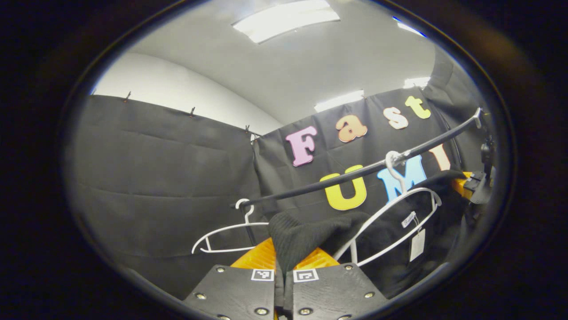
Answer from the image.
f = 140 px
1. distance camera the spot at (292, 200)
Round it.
Approximately 108 centimeters.
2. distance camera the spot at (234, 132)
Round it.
Approximately 131 centimeters.
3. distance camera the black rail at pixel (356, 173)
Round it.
Approximately 26 centimeters.
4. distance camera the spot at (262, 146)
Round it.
Approximately 139 centimeters.
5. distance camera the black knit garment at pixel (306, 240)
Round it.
Approximately 9 centimeters.
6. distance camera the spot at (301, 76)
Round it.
Approximately 201 centimeters.
